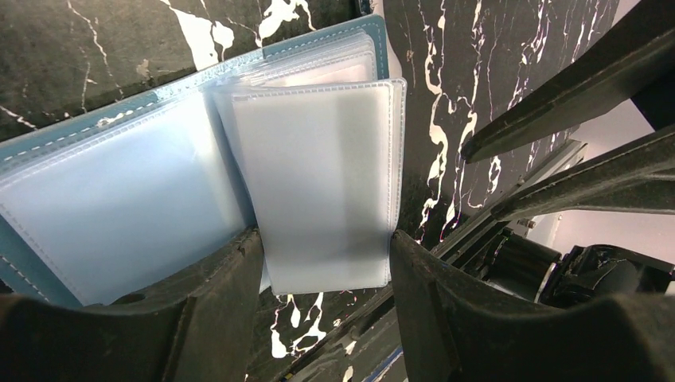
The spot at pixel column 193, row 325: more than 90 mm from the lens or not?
Nope.
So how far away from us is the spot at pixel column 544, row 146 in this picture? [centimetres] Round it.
41 cm.
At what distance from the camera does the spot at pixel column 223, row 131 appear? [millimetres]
124 mm.
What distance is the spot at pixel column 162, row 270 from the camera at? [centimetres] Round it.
12 cm.
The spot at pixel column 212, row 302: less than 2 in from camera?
Nope.
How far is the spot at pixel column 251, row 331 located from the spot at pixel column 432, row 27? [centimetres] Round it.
18 cm.
